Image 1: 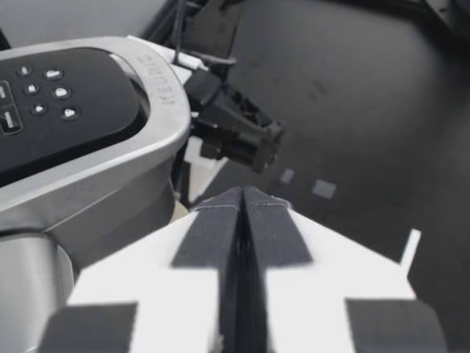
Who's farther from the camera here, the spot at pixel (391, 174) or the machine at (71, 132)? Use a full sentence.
For the spot at pixel (391, 174) versus the machine at (71, 132), the deeper object is the spot at pixel (391, 174).
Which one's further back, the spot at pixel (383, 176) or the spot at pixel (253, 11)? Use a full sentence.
Of the pair the spot at pixel (383, 176) and the spot at pixel (253, 11), the one farther out is the spot at pixel (253, 11).
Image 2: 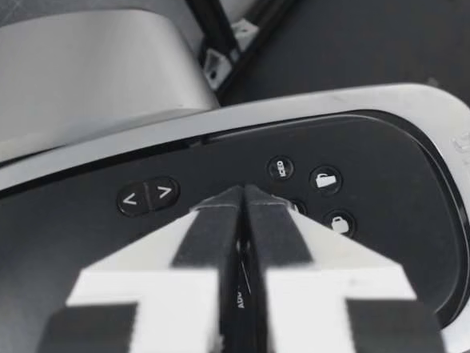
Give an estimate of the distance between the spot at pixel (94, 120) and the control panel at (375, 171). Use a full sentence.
The 3D distance between the spot at pixel (94, 120) and the control panel at (375, 171) comes to 4.1 in.
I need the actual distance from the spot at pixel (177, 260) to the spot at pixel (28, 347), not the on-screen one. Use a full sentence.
Between the spot at pixel (177, 260) and the spot at pixel (28, 347), the distance is 4.6 in.
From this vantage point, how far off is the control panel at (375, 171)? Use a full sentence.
The range from the camera to the control panel at (375, 171) is 6.6 in.
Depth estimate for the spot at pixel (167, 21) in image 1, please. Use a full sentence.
Measured from the camera, the spot at pixel (167, 21) in image 1 is 26.3 in away.
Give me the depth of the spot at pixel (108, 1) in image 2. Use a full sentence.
From the lens, the spot at pixel (108, 1) in image 2 is about 13.5 in away.
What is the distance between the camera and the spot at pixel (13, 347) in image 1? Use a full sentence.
The image puts the spot at pixel (13, 347) in image 1 at a depth of 8.9 in.
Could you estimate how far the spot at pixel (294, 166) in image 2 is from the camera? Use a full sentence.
The range from the camera to the spot at pixel (294, 166) in image 2 is 6.6 in.
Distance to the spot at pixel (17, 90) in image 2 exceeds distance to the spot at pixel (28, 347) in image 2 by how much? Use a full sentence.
Seen from the camera, the spot at pixel (17, 90) in image 2 lies further off than the spot at pixel (28, 347) in image 2 by about 1.4 in.
